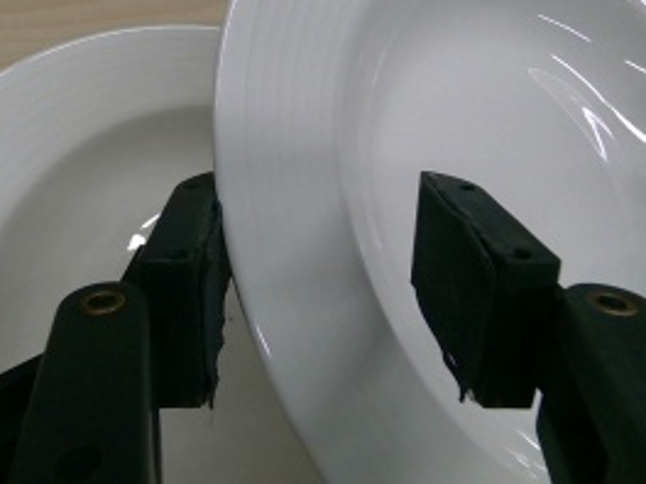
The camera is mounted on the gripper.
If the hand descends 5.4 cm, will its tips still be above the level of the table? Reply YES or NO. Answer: YES
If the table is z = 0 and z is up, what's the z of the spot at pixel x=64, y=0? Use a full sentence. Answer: Measured up from the table, the spot at pixel x=64, y=0 is at 0.0 cm.
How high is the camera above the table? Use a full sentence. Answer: The camera is 18.7 cm above the table.
